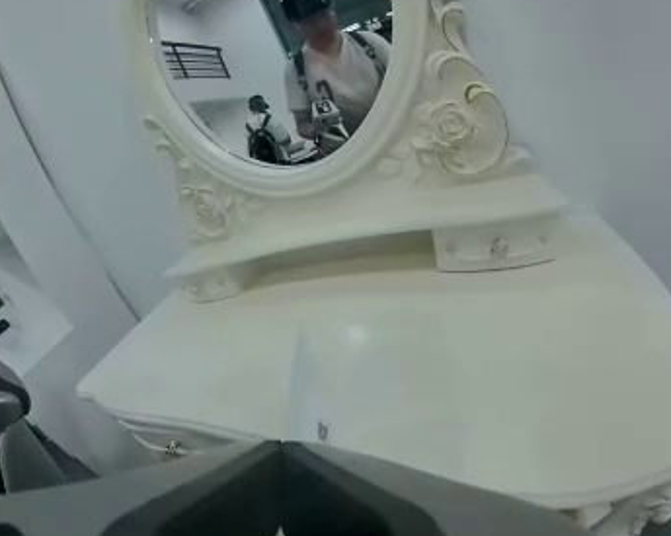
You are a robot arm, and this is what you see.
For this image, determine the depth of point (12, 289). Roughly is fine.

Around 99 centimeters.

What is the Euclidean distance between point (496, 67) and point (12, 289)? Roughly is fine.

Just about 203 centimeters.

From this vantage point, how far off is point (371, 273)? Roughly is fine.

Somewhere near 50 centimeters.

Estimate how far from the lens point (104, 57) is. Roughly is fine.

Its depth is about 53 centimeters.

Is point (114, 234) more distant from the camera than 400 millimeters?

yep

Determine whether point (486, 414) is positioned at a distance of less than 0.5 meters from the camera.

yep

